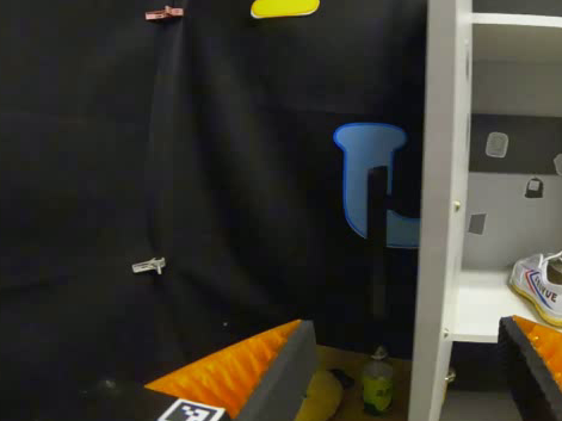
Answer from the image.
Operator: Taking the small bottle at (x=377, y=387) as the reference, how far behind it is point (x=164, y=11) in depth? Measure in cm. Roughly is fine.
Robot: 23
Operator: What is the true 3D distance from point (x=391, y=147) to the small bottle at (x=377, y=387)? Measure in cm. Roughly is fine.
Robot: 58
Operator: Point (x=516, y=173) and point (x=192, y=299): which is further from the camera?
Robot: point (x=192, y=299)
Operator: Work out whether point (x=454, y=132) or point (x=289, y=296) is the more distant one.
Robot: point (x=289, y=296)
